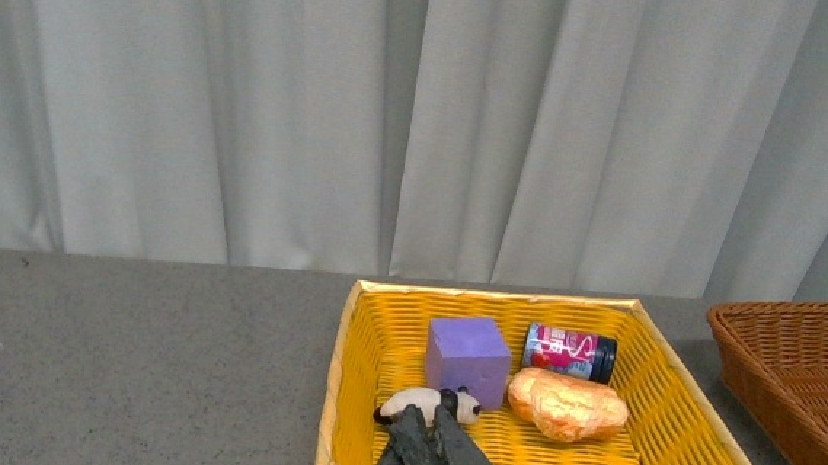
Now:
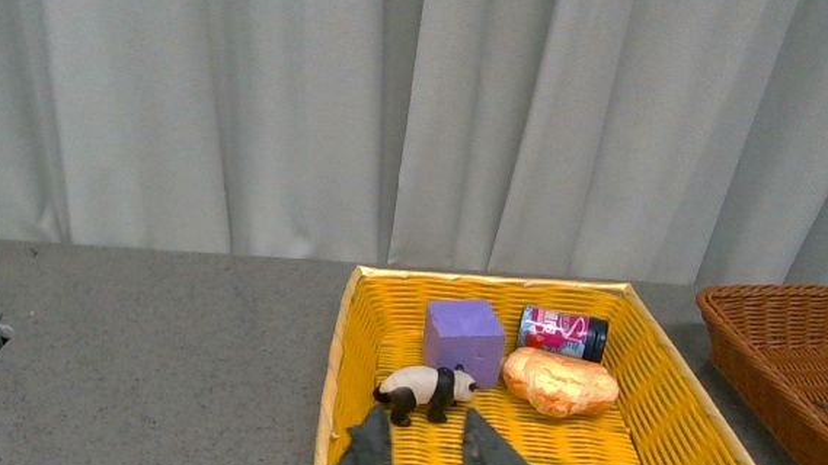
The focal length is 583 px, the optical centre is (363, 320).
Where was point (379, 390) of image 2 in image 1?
[379, 412]
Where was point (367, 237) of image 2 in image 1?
[367, 248]
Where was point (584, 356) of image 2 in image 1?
[591, 377]
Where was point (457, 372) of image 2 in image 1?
[461, 394]
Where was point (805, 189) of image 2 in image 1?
[817, 202]
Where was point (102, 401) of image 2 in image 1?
[92, 422]
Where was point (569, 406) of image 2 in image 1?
[577, 430]
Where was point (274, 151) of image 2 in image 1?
[272, 161]
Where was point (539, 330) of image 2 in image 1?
[545, 349]
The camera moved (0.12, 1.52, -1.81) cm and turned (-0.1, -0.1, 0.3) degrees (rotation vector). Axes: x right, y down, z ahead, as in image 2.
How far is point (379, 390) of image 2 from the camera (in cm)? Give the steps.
In image 1: (379, 412)
Lens distortion: small
Without the rotation = (379, 412) rotated by (0.1, 0.1, -0.3) degrees = (380, 411)
Parallax in y = 411 - 390 = 21 px
Pixels from centre = 411 - 320 = 91 px
Depth = (focal length * move down - pixels from centre * move ahead) / parallax = (583 * 1.52 - 91 * (-1.81)) / 21 = (886.16 - (-164.71)) / 21 = 1050.87 / 21 = 50.0 cm
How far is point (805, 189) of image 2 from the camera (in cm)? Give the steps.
In image 1: (817, 202)
Lens distortion: small
Without the rotation = (817, 202) rotated by (0.1, 0.1, -0.3) degrees = (818, 198)
Parallax in x = 818 - 805 = 13 px
Pixels from centre = 818 - 363 = 455 px
Depth = (focal length * move right - pixels from centre * move ahead) / parallax = (583 * 0.12 - 455 * (-1.81)) / 13 = (69.96 - (-823.55)) / 13 = 893.51 / 13 = 68.7 cm
